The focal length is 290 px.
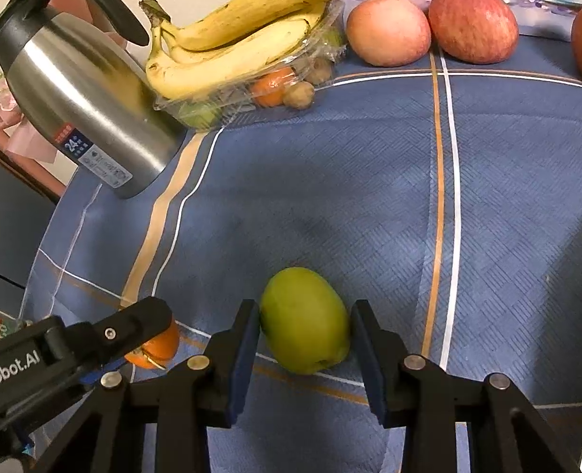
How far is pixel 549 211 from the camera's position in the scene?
0.359 ft

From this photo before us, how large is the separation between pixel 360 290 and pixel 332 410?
62 millimetres

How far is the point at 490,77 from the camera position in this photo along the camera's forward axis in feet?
0.52

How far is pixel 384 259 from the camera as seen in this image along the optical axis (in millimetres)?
143

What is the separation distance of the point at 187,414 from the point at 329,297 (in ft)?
0.24

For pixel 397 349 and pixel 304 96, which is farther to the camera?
pixel 304 96

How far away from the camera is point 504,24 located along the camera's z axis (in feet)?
0.43

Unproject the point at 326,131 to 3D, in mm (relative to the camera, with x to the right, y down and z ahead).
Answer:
(25, -76, 201)

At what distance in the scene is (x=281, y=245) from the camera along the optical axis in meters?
0.17

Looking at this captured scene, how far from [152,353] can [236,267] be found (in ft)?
0.25

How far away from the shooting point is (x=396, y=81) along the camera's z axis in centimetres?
19.6

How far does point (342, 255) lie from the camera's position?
0.15 metres

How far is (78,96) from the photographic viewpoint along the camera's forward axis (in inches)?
7.60

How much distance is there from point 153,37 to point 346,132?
0.23 meters

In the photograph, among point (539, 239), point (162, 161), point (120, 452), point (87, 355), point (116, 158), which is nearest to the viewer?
point (120, 452)

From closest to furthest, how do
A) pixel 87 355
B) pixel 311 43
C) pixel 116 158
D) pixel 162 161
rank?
pixel 87 355
pixel 311 43
pixel 116 158
pixel 162 161

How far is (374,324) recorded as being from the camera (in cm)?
9.7

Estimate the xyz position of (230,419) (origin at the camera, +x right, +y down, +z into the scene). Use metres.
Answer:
(-0.016, 0.047, 0.064)

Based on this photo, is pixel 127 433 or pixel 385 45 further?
pixel 385 45

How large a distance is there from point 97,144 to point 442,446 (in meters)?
0.32

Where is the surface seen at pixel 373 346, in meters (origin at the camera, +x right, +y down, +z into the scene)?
(0.026, 0.035, 0.086)

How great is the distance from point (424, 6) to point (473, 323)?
0.892 ft
